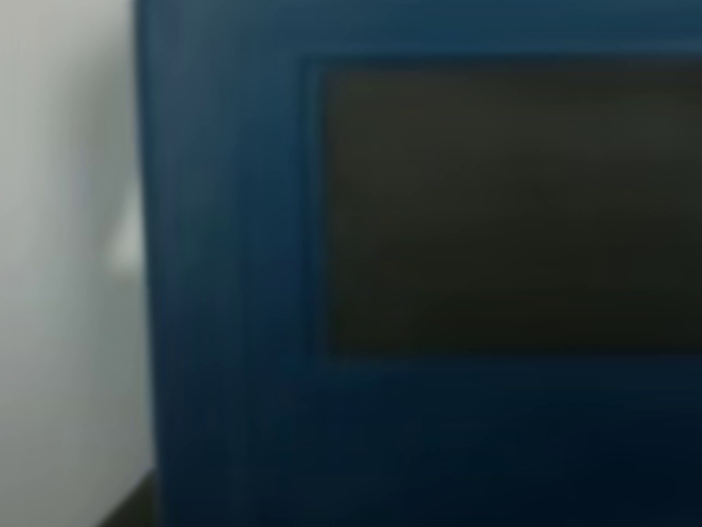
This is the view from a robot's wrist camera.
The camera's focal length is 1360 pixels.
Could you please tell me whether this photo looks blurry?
Yes, the photo looks blurry.
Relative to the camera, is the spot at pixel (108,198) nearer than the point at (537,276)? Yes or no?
No
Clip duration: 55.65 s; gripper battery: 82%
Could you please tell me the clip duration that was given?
55.65 s
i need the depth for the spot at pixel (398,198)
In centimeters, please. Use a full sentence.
The spot at pixel (398,198) has a depth from the camera of 8.7 cm.
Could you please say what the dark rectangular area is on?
The dark rectangular area is on the blue object.
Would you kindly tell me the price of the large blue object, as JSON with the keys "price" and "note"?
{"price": null, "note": "The price can't be told from the photo."}
